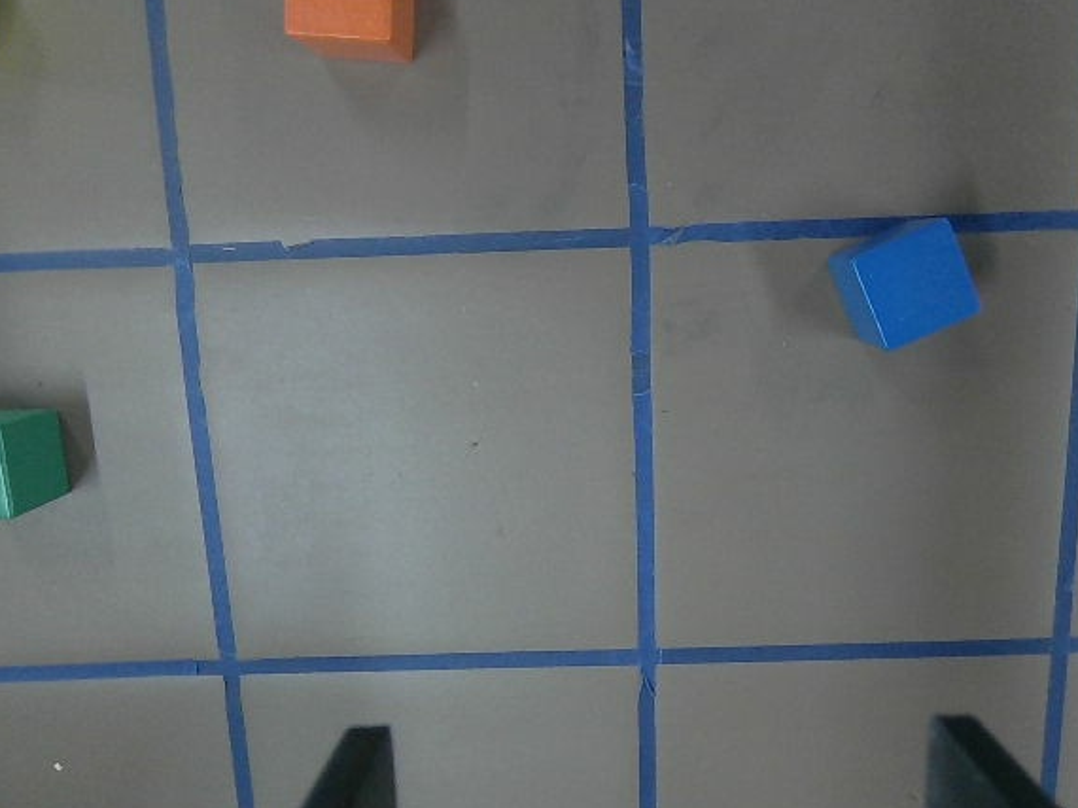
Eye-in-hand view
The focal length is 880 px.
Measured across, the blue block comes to 60 mm.
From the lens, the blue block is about 416 mm away.
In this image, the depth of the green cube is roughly 460 mm.
